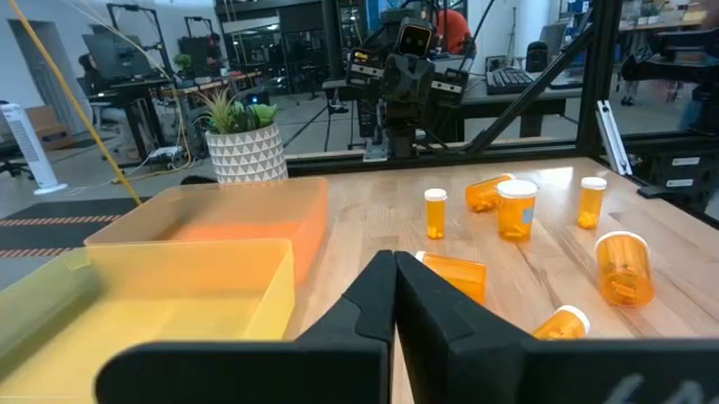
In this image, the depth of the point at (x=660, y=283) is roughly 346 millimetres.
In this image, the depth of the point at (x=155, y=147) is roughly 4320 millimetres.
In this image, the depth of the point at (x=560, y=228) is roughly 462 millimetres.
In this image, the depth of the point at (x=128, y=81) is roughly 3896 millimetres.
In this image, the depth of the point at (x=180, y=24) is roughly 4684 millimetres.
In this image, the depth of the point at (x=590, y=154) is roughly 701 millimetres.
